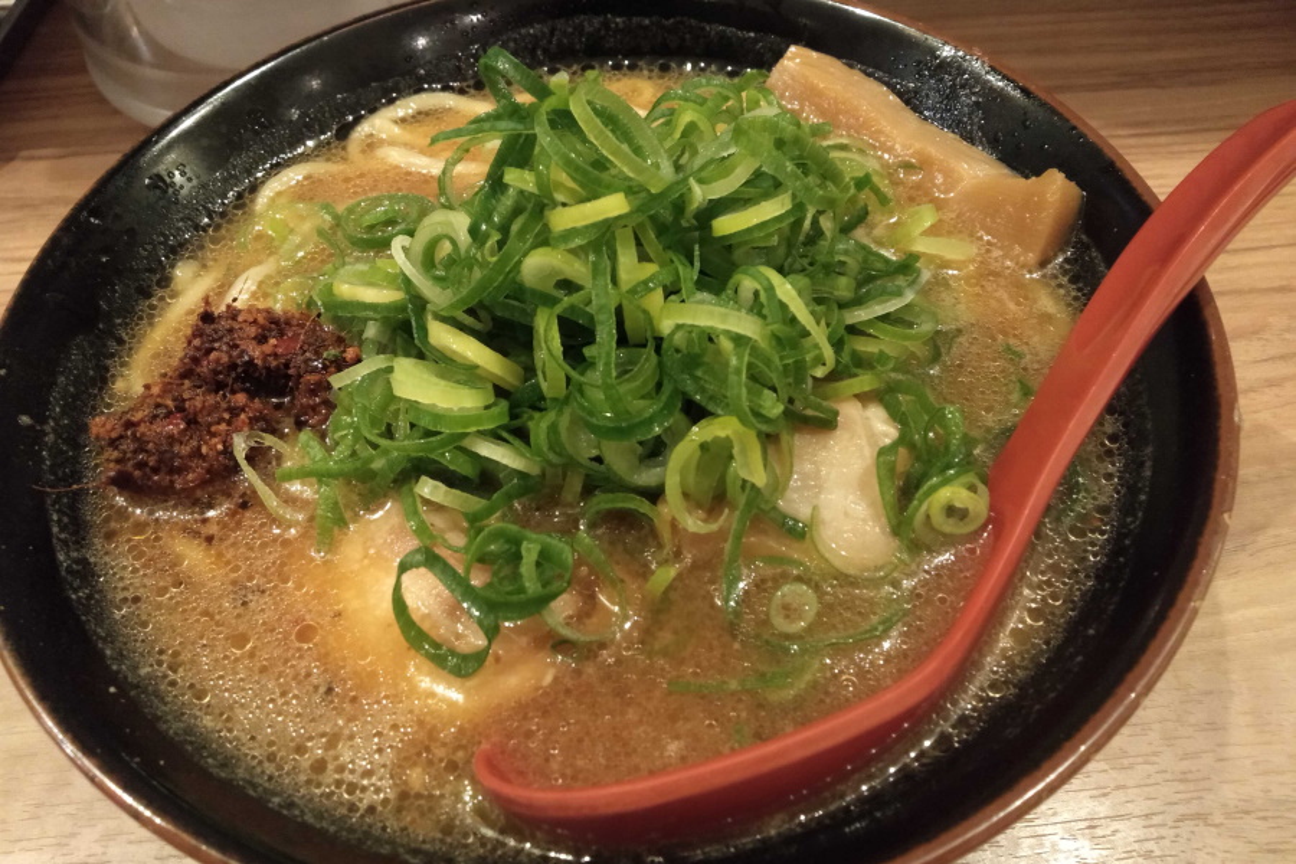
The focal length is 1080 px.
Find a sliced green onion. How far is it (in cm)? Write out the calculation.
Position in the image: (438, 385)
Edges: (392, 373), (494, 399)
Span in the image = √((494 - 392)² + (399 - 373)²) = 105 px
Actual span ≈ 1.8 cm
Distance from the camera = focal length × actual span / span in the image = 1080 × 1.8 / 105 = 18.5 cm
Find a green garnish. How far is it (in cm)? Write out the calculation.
Position in the image: (621, 336)
Edges: (258, 491), (915, 267)
Span in the image = √((915 - 258)² + (491 - 267)²) = 694 px
Actual span ≈ 11.8 cm
Distance from the camera = focal length × actual span / span in the image = 1080 × 11.8 / 694 = 18.4 cm
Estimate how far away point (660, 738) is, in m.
0.168
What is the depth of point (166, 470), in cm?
19.1
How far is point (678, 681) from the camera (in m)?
0.172
